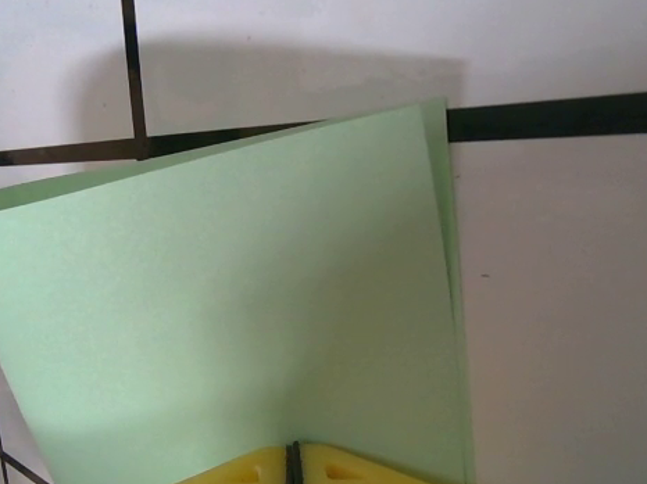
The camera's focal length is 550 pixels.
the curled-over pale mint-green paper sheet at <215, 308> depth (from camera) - 83 millimetres
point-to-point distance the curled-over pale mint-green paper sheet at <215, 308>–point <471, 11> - 52 millimetres
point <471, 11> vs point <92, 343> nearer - Point <471, 11>
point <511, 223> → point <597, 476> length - 31 millimetres
